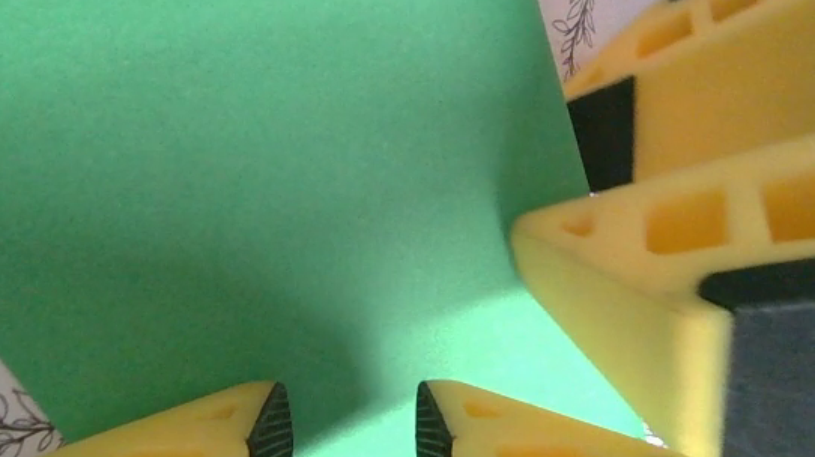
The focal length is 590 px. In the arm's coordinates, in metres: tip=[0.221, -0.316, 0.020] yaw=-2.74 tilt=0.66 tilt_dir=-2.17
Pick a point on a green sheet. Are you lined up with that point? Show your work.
Green sheet: at (208, 119)
Where the gripper would land if lowered straight down: (336, 396)
Gap right in the picture ≈ -0.021 m
Gap up in the picture ≈ 0.046 m
Picture right, in the arm's axes = (cos(yaw), sin(yaw)) = (cos(-2.74), sin(-2.74)) = (-0.920, -0.391)
Picture up, in the arm's axes = (-sin(yaw), cos(yaw)) = (0.391, -0.920)
Move = gap right * picture right + gap up * picture up = -0.021 * (-0.920, -0.391) + 0.046 * (0.391, -0.920) = (0.037, -0.034) m
New position = tip + move = (0.221, -0.316) + (0.037, -0.034) = (0.258, -0.350) m
Distance to move = sqrt(0.037^2 + (-0.034)^2) = 0.050 m
Lined up (within 0.02 m)? 0.050 >= 0.02, so no
